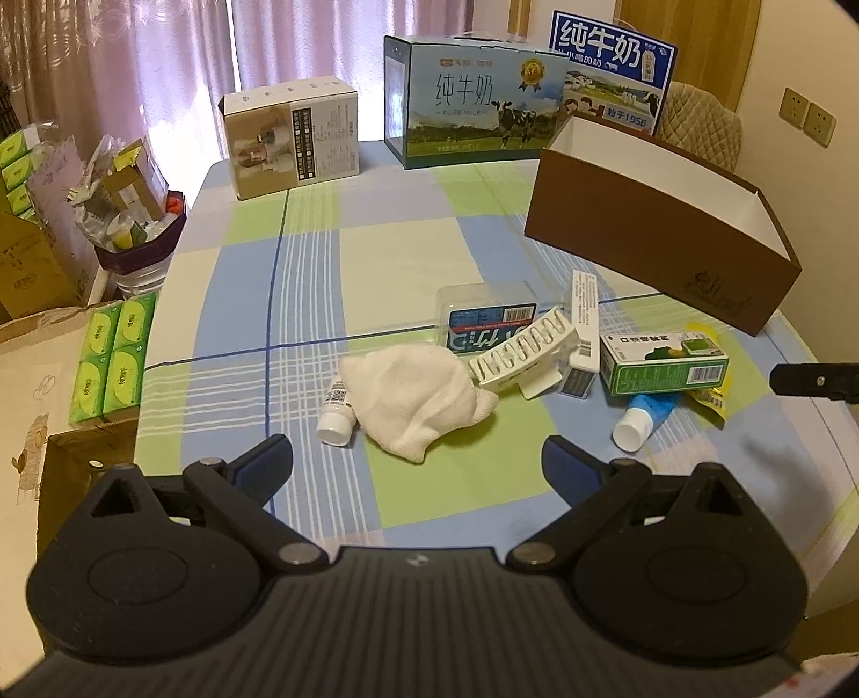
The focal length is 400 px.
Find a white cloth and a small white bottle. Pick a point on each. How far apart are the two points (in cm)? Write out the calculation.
White cloth: at (419, 394), depth ≈ 26.6 cm
Small white bottle: at (337, 413), depth ≈ 27.3 cm
Offset in the image plane ≈ 5.8 cm
Depth offset = 27.3 − 26.6 = 0.7 cm
Total distance = √(offset in the image plane² + depth offset²) = √(5.8² + 0.7²) = 5.8 cm
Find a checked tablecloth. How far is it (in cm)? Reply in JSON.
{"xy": [376, 257], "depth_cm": 43.1}
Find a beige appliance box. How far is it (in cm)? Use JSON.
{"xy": [292, 139], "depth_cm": 47.3}
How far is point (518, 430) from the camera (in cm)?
30.0
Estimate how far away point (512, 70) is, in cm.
49.5
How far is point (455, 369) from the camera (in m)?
0.261
